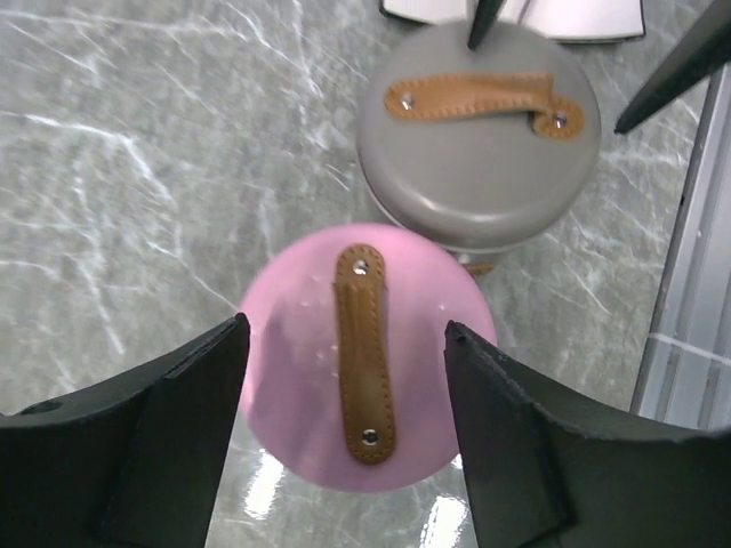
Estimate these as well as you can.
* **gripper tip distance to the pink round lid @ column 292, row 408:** 0.042 m
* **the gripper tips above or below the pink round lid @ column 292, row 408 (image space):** above
